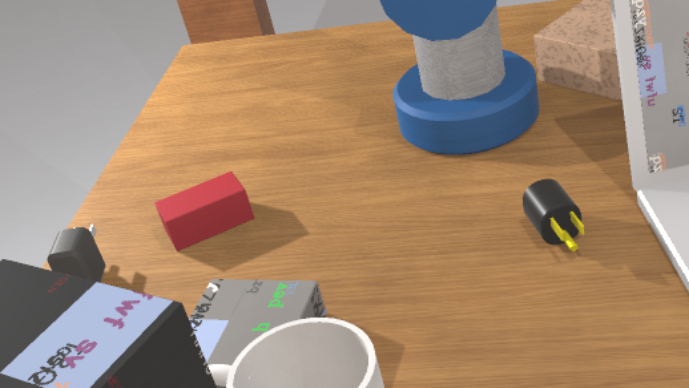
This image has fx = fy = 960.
[INFO] sensor-to-plug @ (77,254) distance: 61.9 centimetres
[INFO] estimated depth of the block @ (205,210): 65.5 centimetres
[INFO] the spot at pixel (48,351) depth estimate: 26.4 centimetres
[INFO] the spot at pixel (272,379) depth (from camera): 45.1 centimetres
[INFO] direct distance the spot at pixel (99,310)–the spot at pixel (518,235): 36.7 centimetres
[INFO] less depth (the spot at pixel (383,339) vs the spot at pixel (555,113)): The spot at pixel (383,339)
[INFO] the spot at pixel (99,310) depth (from camera): 27.4 centimetres
